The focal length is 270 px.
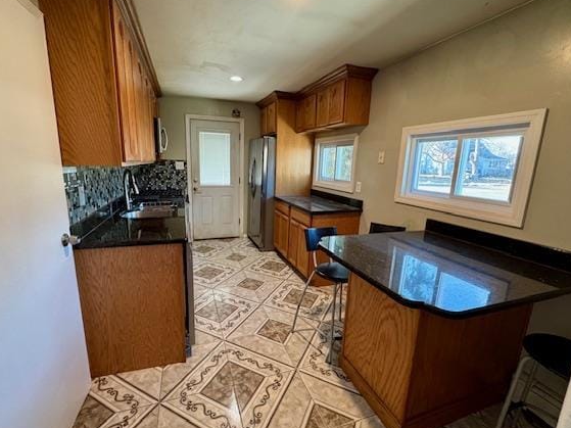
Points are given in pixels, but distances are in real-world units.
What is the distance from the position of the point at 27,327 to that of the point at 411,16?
2548mm

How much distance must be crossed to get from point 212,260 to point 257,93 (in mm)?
2374

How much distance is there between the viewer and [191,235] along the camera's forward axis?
4237 mm

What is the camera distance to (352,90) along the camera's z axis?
2763 millimetres

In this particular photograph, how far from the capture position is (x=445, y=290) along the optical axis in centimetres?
120

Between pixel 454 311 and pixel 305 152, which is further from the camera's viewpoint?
pixel 305 152

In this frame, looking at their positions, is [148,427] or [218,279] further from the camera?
[218,279]

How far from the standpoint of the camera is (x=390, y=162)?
103 inches

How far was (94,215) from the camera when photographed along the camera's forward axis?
204 centimetres

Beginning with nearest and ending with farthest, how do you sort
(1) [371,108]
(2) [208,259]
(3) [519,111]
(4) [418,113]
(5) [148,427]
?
(5) [148,427], (3) [519,111], (4) [418,113], (1) [371,108], (2) [208,259]

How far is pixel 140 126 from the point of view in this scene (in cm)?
213

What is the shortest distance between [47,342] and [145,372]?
771mm

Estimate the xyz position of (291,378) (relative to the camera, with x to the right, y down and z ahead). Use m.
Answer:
(0.03, 1.06, 1.75)

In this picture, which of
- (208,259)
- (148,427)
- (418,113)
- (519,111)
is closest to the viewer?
(148,427)

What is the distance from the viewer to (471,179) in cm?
204

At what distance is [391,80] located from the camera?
2.56 m

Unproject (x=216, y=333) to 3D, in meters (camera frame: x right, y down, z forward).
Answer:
(-0.56, 0.95, 2.13)

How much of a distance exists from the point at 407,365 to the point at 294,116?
3.25 metres

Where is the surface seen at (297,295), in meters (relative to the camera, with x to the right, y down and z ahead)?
(0.12, 0.84, 2.81)

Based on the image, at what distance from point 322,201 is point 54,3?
2889mm

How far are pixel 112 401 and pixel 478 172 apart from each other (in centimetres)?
276

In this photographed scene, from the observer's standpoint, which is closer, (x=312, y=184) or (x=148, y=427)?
(x=148, y=427)

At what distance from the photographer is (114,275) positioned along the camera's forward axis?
5.07 ft
